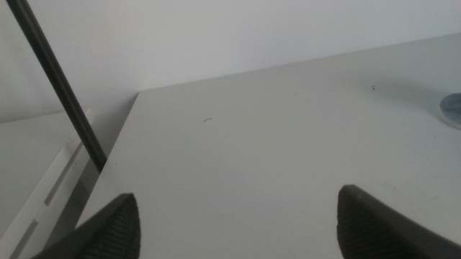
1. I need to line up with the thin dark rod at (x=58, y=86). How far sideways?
21.8 centimeters to the left, approximately.
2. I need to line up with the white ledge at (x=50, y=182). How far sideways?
26.3 centimeters to the left, approximately.
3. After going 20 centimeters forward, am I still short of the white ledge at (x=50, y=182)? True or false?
true
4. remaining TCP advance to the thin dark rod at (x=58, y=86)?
30.3 centimeters from the fingertips.
